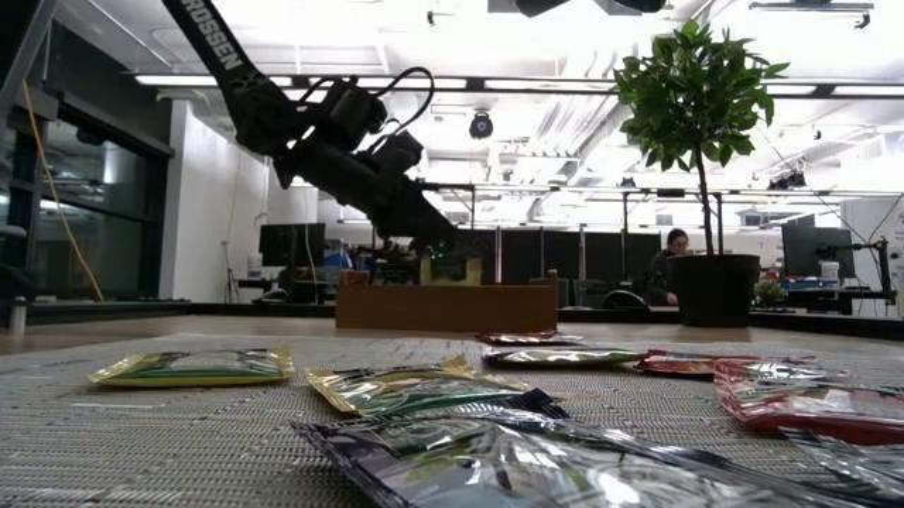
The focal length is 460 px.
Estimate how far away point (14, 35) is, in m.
0.401
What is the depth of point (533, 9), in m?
0.318
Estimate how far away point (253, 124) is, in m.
0.485
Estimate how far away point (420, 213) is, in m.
0.530
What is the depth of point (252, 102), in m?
0.486
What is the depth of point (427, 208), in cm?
53.3
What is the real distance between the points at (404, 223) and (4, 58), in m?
0.380
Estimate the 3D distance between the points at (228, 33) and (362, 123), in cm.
16.5
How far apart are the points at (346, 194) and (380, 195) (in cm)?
8.7
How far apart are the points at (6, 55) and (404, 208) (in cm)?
37.2
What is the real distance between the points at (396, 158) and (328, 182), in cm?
10.8
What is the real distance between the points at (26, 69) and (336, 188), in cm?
29.8
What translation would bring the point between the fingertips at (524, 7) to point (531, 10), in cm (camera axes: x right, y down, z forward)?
0.5, 0.2, 0.0
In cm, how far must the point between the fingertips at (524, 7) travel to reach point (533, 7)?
0.6
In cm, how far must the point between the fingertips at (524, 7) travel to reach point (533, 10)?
0.6
